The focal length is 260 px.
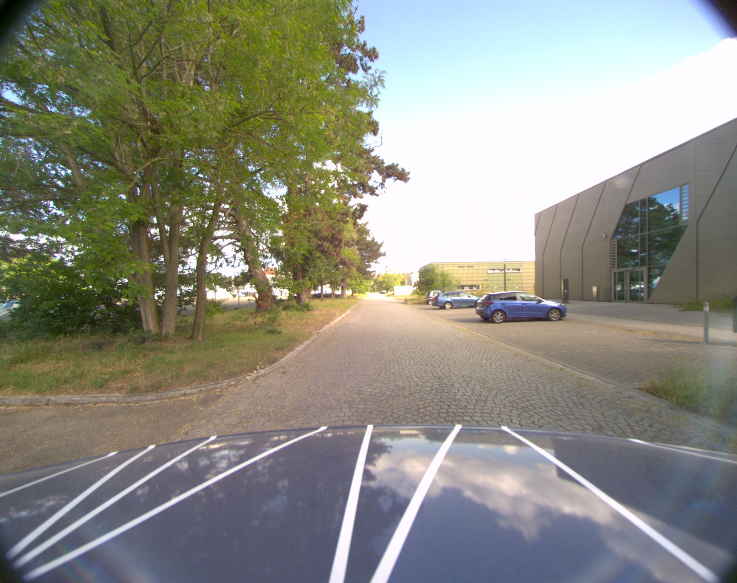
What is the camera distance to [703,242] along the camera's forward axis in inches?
585

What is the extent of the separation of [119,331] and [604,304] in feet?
89.0

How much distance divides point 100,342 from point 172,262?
9.29ft

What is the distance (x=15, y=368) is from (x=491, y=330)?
44.0ft

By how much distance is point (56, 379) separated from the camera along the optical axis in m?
4.69

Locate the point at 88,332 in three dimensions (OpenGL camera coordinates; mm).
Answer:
(-8608, -1274, -8113)

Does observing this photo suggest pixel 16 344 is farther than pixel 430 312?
No

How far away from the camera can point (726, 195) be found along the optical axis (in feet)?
45.5

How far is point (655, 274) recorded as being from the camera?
17.4 m

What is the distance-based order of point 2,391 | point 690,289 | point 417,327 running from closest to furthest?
point 2,391, point 417,327, point 690,289

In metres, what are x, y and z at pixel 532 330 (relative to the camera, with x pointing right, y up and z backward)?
(6.75, -1.59, -10.68)

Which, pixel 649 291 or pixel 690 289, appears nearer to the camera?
pixel 690 289

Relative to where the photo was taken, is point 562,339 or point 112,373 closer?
point 112,373

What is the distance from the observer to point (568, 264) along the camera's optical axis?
2536cm

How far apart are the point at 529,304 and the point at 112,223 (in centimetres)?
1390

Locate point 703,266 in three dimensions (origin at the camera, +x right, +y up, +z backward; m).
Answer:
(19.26, 1.39, -14.82)

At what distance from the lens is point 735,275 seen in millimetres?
13494

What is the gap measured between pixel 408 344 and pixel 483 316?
6437 mm

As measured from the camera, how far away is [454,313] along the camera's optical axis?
1832cm

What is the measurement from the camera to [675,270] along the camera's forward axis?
1623 cm

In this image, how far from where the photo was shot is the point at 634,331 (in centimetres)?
923

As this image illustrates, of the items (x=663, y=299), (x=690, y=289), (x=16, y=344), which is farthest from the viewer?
(x=663, y=299)

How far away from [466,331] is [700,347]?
248 inches
